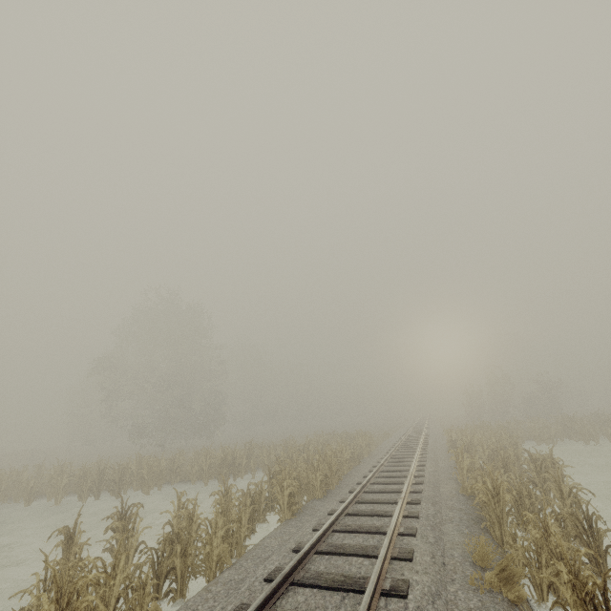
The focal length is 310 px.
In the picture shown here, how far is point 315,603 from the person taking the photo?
15.6 feet

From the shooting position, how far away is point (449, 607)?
183 inches

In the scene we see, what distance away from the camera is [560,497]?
7938mm

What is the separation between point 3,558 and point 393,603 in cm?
1311

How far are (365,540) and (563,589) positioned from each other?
3798 millimetres

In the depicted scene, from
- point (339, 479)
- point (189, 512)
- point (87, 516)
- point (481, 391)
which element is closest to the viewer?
point (189, 512)

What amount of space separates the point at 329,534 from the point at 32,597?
5725 millimetres

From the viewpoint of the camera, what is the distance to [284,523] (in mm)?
9055

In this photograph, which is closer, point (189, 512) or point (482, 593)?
point (482, 593)

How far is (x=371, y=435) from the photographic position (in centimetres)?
2338

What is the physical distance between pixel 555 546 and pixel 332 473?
7.98 metres

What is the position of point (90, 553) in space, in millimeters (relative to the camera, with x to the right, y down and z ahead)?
(-6992, 8046, 9922)

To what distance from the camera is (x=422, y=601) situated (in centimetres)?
461

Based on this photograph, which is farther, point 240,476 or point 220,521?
point 240,476

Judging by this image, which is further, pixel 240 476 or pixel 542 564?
pixel 240 476

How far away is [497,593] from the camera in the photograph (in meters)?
4.93

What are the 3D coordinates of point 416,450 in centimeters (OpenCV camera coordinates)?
(704, 915, 1933)

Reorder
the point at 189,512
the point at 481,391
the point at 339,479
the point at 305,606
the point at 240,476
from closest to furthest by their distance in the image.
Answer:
the point at 305,606, the point at 189,512, the point at 339,479, the point at 240,476, the point at 481,391

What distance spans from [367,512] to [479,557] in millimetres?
3421

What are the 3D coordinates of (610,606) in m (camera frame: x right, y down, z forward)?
(3.87, 3.82, 3.88)
